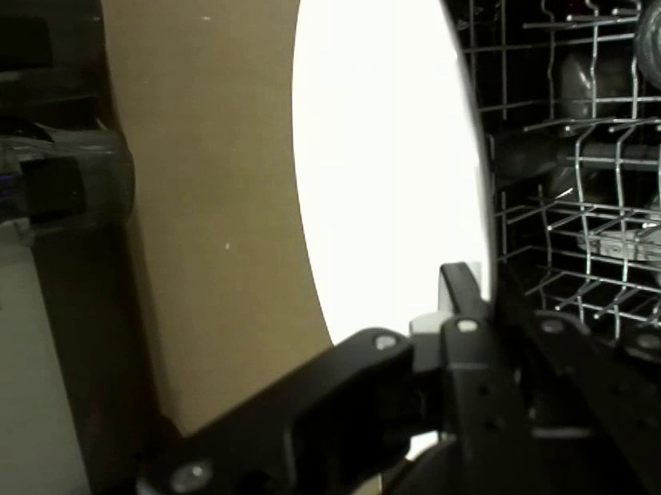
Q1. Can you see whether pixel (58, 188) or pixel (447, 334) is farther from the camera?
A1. pixel (58, 188)

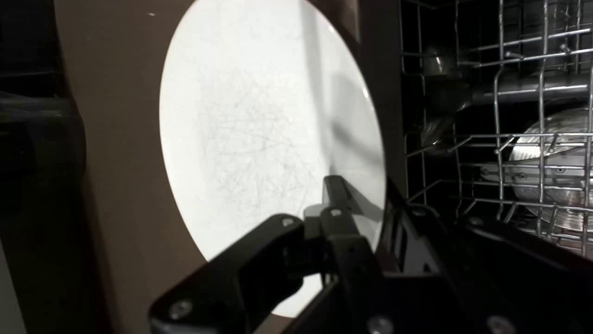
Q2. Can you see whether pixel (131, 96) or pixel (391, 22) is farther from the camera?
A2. pixel (131, 96)

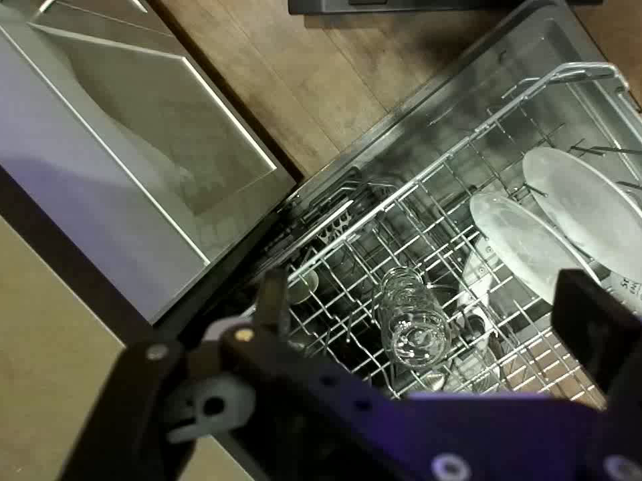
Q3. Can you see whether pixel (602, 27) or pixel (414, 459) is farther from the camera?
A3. pixel (602, 27)

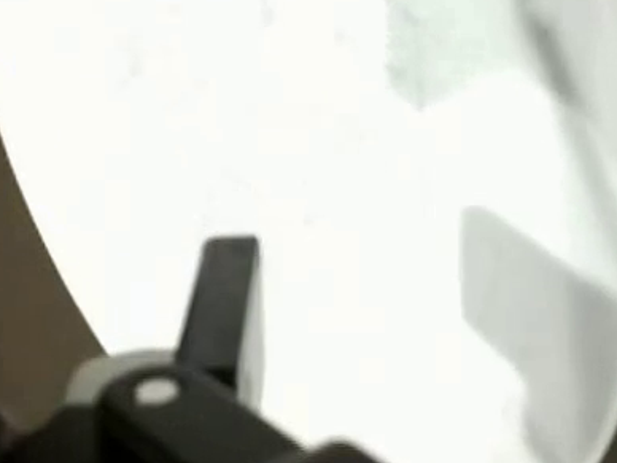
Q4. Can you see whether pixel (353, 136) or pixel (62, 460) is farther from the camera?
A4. pixel (353, 136)

